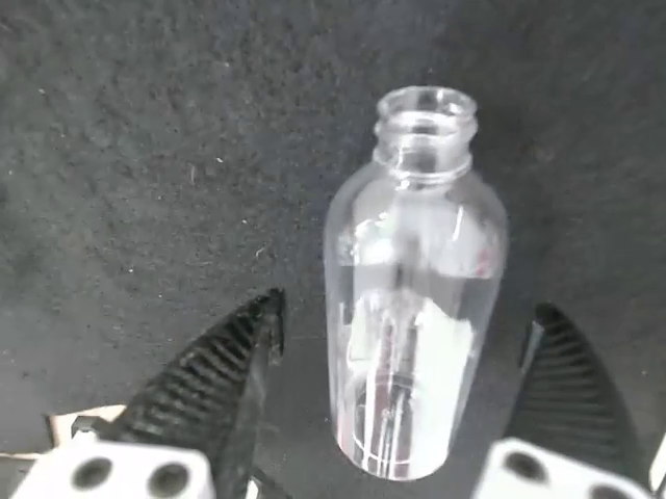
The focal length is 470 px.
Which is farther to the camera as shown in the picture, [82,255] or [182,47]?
[82,255]

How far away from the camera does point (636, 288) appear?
133mm

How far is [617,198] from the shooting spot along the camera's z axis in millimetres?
119

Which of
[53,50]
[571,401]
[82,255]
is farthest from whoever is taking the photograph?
[82,255]

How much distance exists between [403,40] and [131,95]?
7.1 cm

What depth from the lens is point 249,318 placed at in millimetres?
117

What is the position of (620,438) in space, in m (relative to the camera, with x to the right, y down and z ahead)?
(0.049, 0.033, 0.079)

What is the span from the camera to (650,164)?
0.368ft

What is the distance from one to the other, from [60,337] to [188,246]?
0.088m

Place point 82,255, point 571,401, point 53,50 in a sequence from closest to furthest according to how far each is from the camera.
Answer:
point 571,401, point 53,50, point 82,255

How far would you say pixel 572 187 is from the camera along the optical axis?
119 mm

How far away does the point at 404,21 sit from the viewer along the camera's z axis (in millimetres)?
103

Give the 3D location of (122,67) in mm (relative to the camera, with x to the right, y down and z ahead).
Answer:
(-52, -45, 120)

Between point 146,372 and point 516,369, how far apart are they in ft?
0.492

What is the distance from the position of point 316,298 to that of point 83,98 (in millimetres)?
90

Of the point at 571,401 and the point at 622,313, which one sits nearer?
the point at 571,401

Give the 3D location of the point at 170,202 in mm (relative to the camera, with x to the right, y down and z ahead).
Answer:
(-48, -13, 145)

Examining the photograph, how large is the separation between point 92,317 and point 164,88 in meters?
0.108

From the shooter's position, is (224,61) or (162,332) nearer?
(224,61)

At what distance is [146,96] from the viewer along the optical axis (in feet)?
0.406

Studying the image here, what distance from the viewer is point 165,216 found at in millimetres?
148

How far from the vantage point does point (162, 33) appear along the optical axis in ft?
0.371

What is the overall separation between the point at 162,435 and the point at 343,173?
0.077 m
